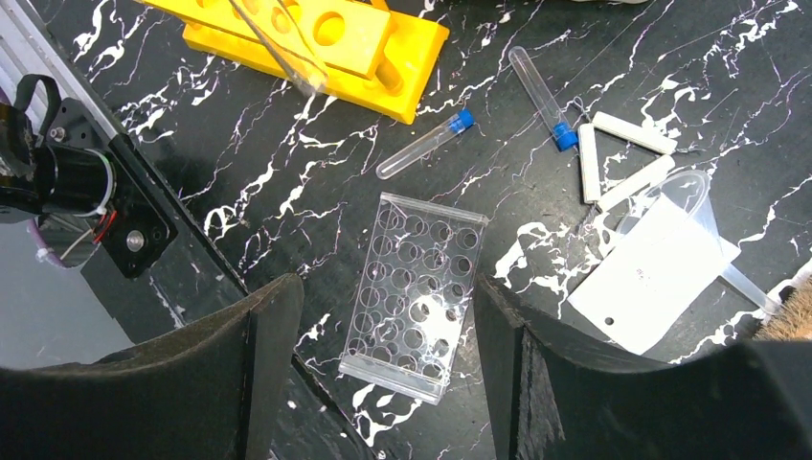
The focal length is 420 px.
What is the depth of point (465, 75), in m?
0.318
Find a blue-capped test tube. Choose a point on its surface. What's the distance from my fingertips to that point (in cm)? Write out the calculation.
Where the fingertips would meet: at (384, 283), depth ≈ 14.9 cm
Blue-capped test tube: at (542, 98), depth ≈ 29.5 cm
Forward = object depth − fingertip depth = 29.5 − 14.9 = 14.6 cm
Right of the fingertips ≈ 10.5 cm
Down from the fingertips ≈ -11.5 cm
Straight-line distance = √(forward² + right² + down²) = √(14.6² + 10.5² + (-11.5)²) = 21.3 cm
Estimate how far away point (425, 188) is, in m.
0.323
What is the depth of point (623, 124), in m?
0.280
